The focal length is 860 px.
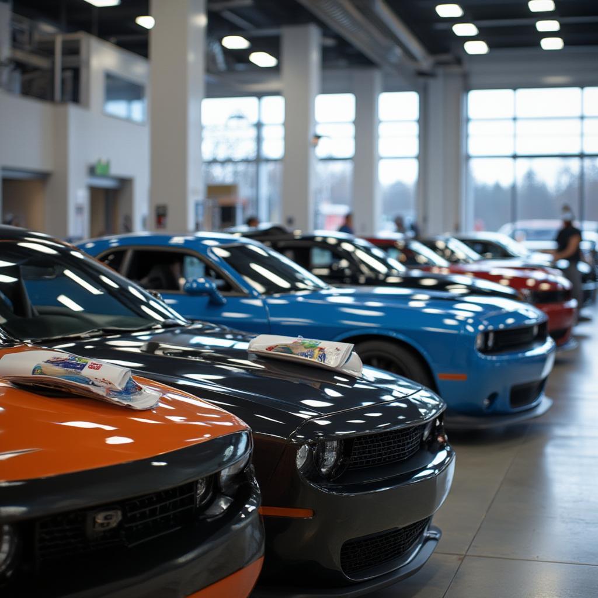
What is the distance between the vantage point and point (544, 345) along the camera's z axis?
6141 mm

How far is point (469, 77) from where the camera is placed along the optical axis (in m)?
26.8

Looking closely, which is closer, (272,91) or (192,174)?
(192,174)

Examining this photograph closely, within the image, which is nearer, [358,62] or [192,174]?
[192,174]

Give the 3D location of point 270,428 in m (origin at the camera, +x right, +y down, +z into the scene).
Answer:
(-0.09, 0.42, 2.84)

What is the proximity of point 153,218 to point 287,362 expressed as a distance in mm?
9968

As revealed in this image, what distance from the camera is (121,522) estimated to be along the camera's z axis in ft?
6.89

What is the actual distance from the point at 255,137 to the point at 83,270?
25528mm

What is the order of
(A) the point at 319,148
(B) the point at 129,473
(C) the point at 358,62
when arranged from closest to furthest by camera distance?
(B) the point at 129,473 → (C) the point at 358,62 → (A) the point at 319,148

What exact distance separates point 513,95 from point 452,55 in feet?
12.3

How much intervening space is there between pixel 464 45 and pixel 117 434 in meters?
22.2

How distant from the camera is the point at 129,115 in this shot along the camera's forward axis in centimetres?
2105

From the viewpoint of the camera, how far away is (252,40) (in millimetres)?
21484

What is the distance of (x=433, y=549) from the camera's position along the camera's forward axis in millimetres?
3332

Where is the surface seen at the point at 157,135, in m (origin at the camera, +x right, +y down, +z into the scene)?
(-2.13, -2.47, 13.00)

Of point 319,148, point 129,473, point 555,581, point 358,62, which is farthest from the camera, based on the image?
point 319,148

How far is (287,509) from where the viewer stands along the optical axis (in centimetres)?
277

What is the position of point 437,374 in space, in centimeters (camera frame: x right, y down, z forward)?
(89, 48, 555)

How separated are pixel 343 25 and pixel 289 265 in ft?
35.7

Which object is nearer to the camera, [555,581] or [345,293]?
[555,581]

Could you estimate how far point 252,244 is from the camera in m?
6.44

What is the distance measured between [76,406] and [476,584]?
1948 mm

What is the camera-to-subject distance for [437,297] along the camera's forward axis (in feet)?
20.4
